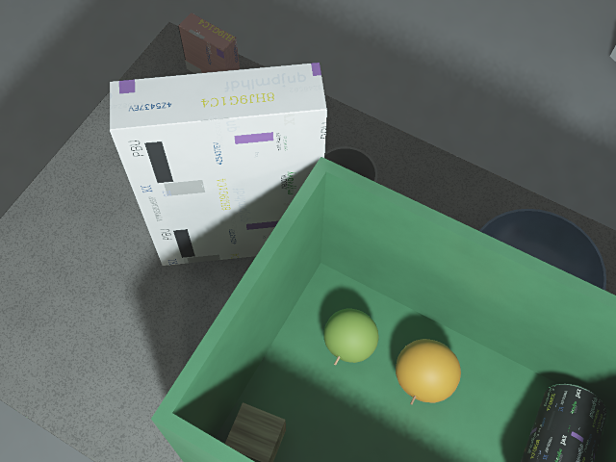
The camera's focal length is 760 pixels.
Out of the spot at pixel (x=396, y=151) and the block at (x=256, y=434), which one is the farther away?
The spot at pixel (x=396, y=151)

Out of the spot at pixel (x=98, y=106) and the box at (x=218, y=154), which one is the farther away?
The spot at pixel (x=98, y=106)

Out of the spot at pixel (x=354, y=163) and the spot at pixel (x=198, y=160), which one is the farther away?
The spot at pixel (x=354, y=163)

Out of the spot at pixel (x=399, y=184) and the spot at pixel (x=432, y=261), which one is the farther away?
The spot at pixel (x=399, y=184)

